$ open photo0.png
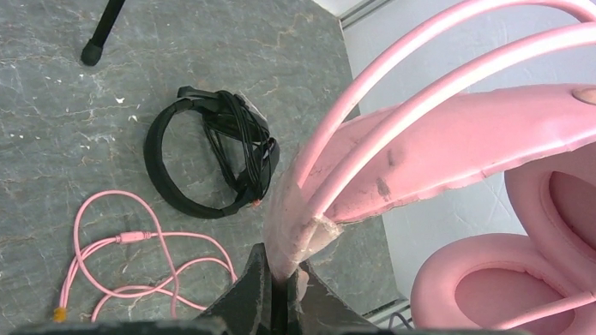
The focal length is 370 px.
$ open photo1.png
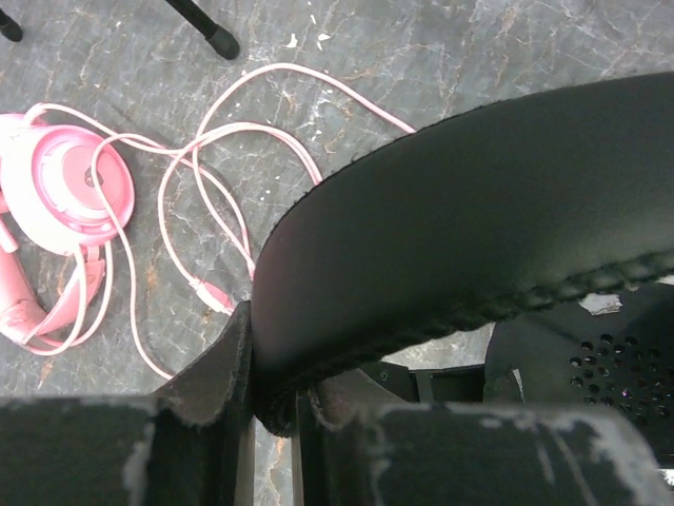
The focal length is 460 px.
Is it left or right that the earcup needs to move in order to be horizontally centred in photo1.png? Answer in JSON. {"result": "right"}
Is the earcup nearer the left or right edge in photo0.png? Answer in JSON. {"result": "right"}
